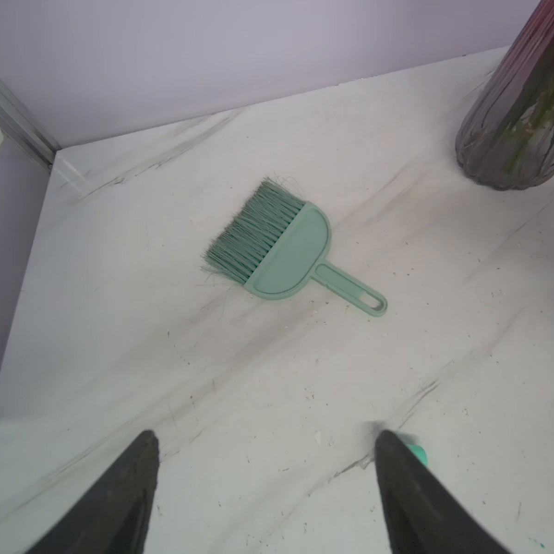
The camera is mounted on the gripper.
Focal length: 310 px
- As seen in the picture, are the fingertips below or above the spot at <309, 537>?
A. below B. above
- B.
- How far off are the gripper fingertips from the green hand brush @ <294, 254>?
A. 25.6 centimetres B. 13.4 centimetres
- A.
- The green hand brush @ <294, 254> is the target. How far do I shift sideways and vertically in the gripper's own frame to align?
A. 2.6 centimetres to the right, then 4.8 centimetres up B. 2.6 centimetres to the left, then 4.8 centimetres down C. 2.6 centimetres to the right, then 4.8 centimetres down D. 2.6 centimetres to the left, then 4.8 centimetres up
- C.
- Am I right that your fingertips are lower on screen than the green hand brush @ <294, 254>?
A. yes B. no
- A.
